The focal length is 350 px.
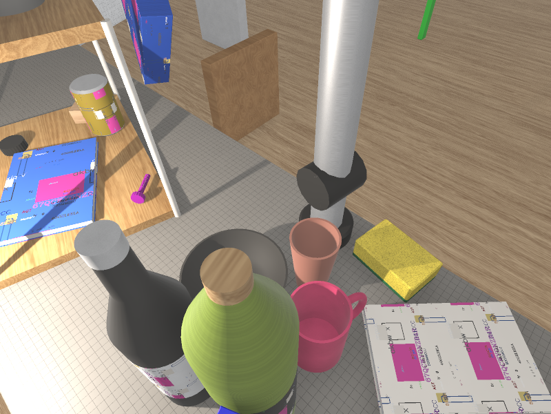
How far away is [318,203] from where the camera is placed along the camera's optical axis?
502mm

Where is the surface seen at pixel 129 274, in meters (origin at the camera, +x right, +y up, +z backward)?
(-0.105, -0.049, -0.255)

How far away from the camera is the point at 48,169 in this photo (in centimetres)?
68.9

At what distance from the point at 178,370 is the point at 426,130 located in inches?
83.13

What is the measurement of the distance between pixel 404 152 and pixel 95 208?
1.732m

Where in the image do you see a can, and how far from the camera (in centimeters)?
(97,104), 71.6 centimeters

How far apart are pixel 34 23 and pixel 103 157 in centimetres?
36.3

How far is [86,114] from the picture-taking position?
2.401 ft

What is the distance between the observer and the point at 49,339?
49.8 centimetres

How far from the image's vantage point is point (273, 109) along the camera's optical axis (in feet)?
7.174

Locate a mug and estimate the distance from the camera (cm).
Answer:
(324,323), 49.7 cm

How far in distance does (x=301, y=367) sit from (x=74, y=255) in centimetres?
40.6

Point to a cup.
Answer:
(314, 245)

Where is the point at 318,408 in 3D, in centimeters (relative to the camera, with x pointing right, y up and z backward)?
(5.3, -24.5, -43.1)

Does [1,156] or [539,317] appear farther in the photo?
[539,317]

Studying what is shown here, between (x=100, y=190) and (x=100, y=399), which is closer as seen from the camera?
(x=100, y=399)

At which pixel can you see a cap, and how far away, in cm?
(13, 145), 73.4 cm

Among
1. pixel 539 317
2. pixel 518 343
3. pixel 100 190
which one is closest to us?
pixel 518 343

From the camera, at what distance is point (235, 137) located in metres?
2.052

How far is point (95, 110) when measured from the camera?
72.3cm

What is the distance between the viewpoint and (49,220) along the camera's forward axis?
60.3 centimetres
